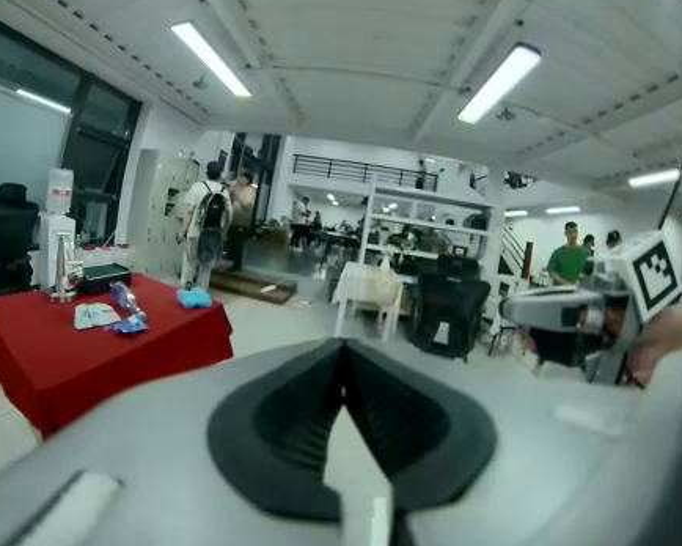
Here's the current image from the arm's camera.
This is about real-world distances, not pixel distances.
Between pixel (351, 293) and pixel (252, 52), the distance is 2.59 m.
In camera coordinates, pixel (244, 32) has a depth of 1.29 m.
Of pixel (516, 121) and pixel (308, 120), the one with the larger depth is pixel (308, 120).
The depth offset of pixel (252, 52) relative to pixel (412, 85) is -0.58 m.
